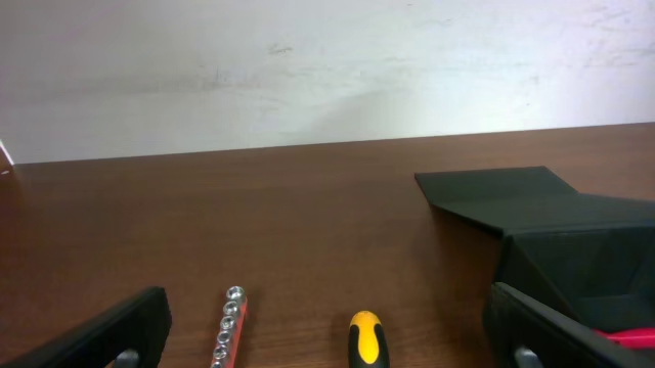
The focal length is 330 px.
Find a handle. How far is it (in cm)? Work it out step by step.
Pixel: (366, 342)
Opposite edges: (349, 339), (385, 339)
Apparent size = 385 - 349 = 36 px
True size ~ 2.6 cm
Depth = focal length * true size / apparent size = 330 * 2.6 / 36 = 23.8 cm
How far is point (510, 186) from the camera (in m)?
0.459
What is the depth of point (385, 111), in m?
0.591
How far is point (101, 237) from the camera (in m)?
0.397
